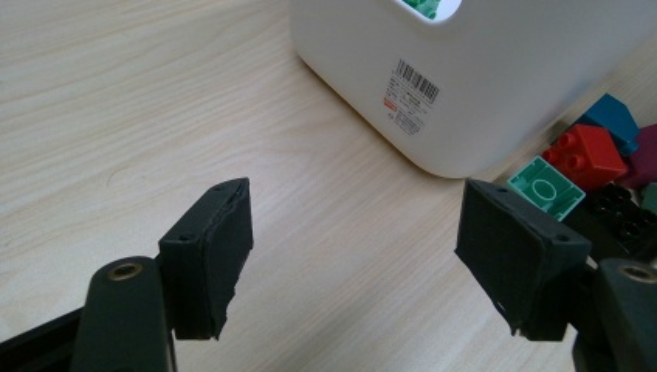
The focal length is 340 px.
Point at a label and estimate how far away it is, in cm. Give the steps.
Pixel: (411, 92)
Endpoints: (389, 83), (429, 115)
Apparent size = √((429 − 389)² + (115 − 83)²) = 51 px
True size ≈ 2.6 cm
Depth = focal length × true size ÷ apparent size = 340 × 2.6 ÷ 51 = 17.3 cm
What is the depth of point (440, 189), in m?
0.198
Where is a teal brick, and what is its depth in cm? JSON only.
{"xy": [536, 182], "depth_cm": 18.1}
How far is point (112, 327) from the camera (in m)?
0.052
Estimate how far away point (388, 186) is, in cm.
19.5
